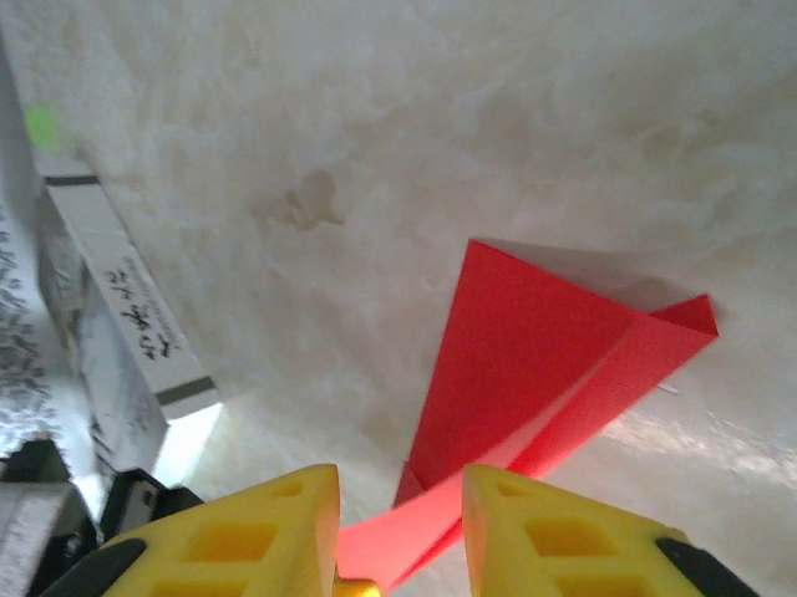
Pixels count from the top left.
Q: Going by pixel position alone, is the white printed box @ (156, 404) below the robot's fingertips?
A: no
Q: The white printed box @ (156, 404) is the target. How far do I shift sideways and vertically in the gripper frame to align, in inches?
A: left 6.6in; down 5.4in
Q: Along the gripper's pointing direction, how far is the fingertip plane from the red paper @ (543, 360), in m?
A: 0.069m
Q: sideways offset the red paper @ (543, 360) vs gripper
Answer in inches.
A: right 1.9in
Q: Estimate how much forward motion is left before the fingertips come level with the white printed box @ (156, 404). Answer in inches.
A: 8.1in
